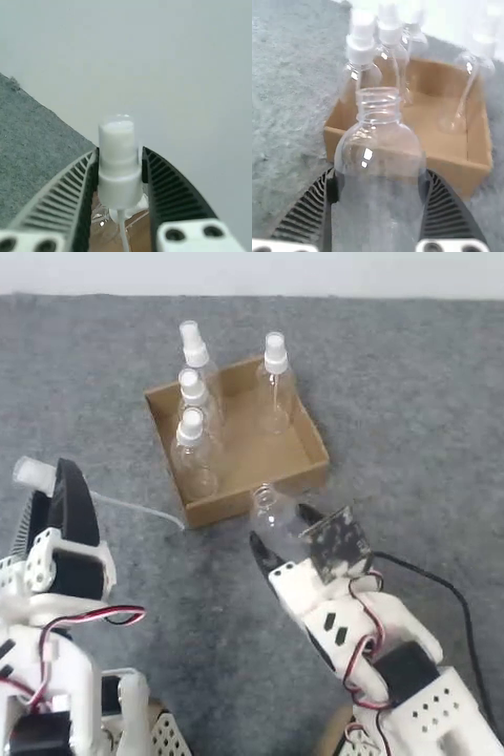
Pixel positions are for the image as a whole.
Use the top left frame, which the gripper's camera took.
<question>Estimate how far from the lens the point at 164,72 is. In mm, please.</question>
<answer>Its depth is about 493 millimeters.</answer>
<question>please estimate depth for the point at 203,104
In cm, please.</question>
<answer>Close to 50.3 centimeters.</answer>
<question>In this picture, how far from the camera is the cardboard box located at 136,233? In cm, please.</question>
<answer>It's roughly 39.2 centimeters from the lens.</answer>
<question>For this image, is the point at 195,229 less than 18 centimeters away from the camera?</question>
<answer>Yes</answer>
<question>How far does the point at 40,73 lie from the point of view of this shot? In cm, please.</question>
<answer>Looks like 54.2 centimeters.</answer>
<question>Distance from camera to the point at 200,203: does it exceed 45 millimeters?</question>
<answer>Yes</answer>
